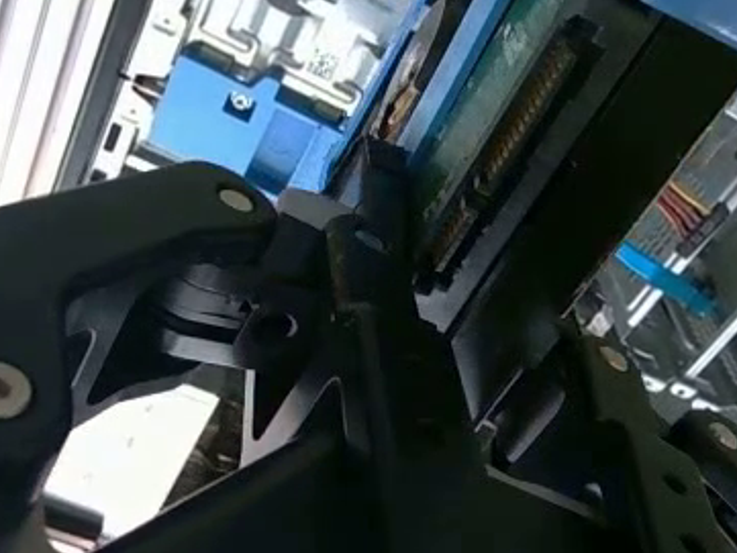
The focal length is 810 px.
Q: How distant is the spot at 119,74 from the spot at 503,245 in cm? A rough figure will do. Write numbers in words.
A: Twenty-two centimetres
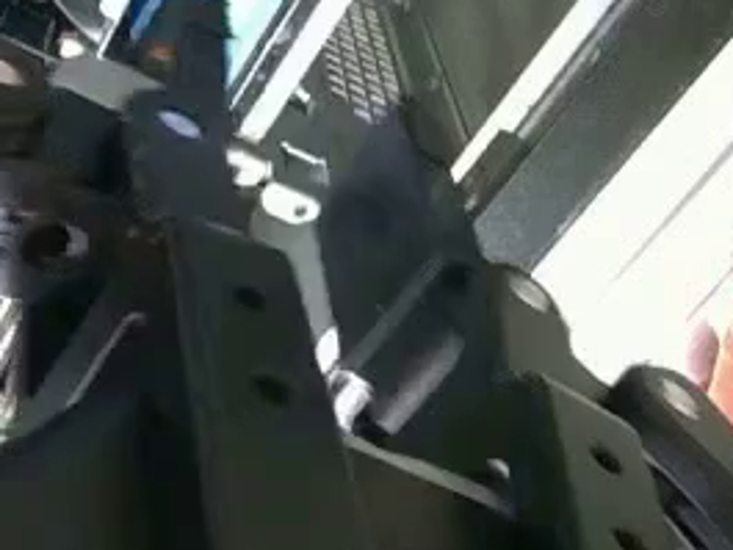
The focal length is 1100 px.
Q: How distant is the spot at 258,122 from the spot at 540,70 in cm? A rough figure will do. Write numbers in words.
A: Six centimetres
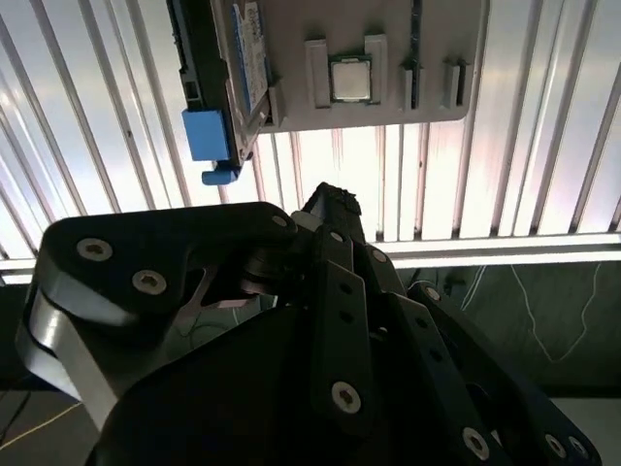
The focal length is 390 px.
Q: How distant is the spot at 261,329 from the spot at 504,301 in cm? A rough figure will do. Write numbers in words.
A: One hundred sixty-six centimetres
